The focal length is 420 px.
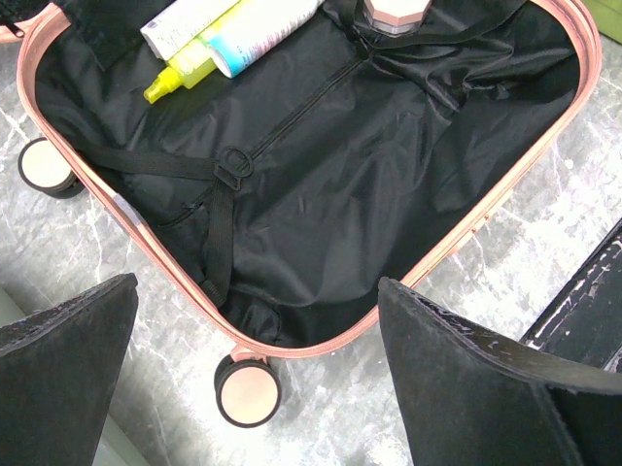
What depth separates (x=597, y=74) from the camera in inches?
14.54

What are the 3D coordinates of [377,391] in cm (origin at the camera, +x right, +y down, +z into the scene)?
(6.1, 14.8, 39.5)

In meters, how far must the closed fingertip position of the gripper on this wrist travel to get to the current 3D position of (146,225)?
0.205

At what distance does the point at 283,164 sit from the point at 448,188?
163 mm

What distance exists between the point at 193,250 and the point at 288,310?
10.9cm

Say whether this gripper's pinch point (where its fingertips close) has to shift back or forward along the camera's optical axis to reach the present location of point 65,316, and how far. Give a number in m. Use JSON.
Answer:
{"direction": "back", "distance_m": 0.051}

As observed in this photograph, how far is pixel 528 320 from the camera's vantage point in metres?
0.423

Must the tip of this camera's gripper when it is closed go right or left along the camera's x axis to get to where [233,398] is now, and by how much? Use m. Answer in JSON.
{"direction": "left", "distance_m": 0.043}

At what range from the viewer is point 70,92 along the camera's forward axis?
402 millimetres

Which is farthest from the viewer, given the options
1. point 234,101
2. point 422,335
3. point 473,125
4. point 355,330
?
point 234,101

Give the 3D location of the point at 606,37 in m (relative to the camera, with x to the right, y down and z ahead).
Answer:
(0.345, -0.230, 0.523)

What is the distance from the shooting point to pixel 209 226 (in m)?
0.405

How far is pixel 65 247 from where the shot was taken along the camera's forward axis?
16.31 inches

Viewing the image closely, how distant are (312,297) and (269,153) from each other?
0.161 m

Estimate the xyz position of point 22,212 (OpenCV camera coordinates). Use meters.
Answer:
(-0.310, -0.022, 0.421)

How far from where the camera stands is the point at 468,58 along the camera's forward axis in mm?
450

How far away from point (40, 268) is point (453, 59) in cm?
48.1

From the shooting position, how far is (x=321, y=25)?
476 mm

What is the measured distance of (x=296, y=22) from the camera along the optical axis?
46.0cm

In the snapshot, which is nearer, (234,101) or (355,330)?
(355,330)

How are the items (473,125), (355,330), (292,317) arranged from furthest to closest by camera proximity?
(473,125) → (292,317) → (355,330)

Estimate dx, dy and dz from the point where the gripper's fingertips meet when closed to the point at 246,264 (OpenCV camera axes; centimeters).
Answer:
(-4.2, 1.2, 24.8)

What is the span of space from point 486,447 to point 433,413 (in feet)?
0.078

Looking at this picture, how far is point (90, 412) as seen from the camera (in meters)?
0.108

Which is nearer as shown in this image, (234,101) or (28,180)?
(28,180)

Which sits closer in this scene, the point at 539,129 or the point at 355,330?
the point at 355,330

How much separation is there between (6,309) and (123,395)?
132 mm
